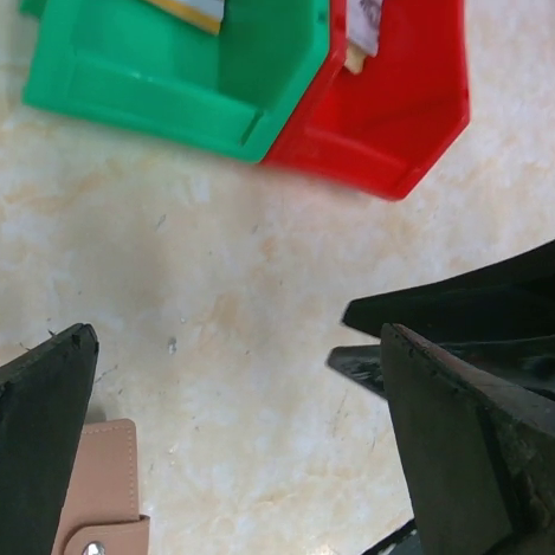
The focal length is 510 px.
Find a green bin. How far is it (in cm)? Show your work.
Pixel: (133, 70)
Opposite edges: (30, 74), (314, 74)
Apparent size = 314 - 30 = 284 px
Physical size ≈ 12.5 cm
Depth = focal length * physical size / apparent size = 510 * 12.5 / 284 = 22.4 cm
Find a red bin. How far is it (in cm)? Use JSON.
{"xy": [376, 122], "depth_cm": 34.9}
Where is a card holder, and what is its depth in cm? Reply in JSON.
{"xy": [104, 524], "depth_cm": 21.5}
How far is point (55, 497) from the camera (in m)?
0.116
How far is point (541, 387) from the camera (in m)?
0.144
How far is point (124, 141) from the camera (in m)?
0.258
